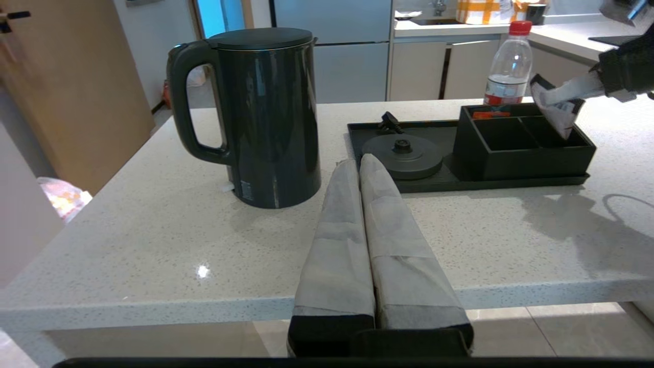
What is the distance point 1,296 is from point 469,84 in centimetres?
233.5

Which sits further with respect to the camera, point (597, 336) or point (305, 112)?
point (597, 336)

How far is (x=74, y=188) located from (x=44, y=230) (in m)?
0.365

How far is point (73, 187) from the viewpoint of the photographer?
1950 millimetres

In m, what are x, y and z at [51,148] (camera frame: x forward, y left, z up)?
(1.857, 1.565, 0.217)

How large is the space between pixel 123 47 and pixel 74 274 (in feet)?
9.575

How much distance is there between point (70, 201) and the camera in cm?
187.4

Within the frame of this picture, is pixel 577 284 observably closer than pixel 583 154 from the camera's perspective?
Yes

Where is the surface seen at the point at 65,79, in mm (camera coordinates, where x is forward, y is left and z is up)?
(1978, 1584, 647)

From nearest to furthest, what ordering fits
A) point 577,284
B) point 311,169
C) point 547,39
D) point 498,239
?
1. point 577,284
2. point 498,239
3. point 311,169
4. point 547,39

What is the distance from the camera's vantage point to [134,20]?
3322 millimetres

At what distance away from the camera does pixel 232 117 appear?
1.415 ft

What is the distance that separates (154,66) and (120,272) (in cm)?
402.6

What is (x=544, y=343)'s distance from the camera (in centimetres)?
122.3

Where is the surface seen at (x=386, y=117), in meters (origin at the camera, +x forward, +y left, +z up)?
(0.689, -0.114, 0.144)

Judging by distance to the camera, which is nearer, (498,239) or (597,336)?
(498,239)

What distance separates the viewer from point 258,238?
0.445 meters

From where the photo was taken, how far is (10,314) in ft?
1.214

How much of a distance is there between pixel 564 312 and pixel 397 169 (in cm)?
123.7

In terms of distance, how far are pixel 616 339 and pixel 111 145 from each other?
3041 mm

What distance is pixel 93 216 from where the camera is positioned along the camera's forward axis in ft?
1.631

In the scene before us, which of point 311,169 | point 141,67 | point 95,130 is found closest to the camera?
point 311,169

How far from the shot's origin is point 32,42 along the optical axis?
68.99 inches
